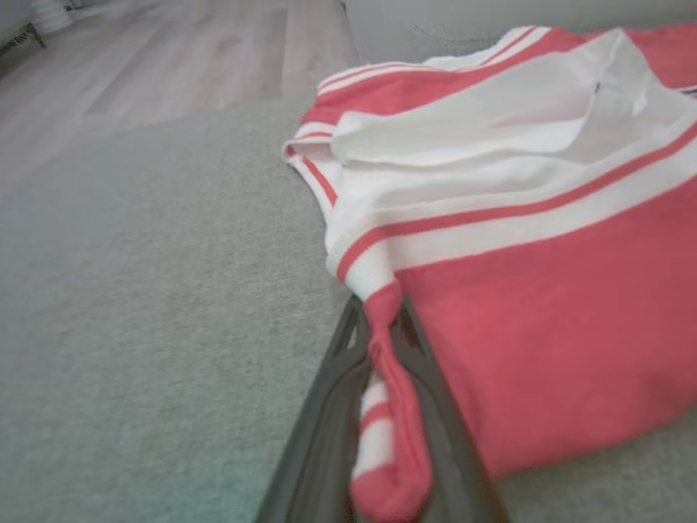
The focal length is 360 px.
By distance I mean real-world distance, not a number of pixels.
Query: What distance separates pixel (666, 319) from pixel (634, 494)? Reply in plain English.
Result: Looks like 4.3 cm.
Query: Does pixel (456, 383) lie beyond 10 cm of the camera? Return a boolean.
Result: False
Query: So how far is pixel (640, 131) from pixel (208, 139)? Reply in plain English.
Result: 21.6 cm
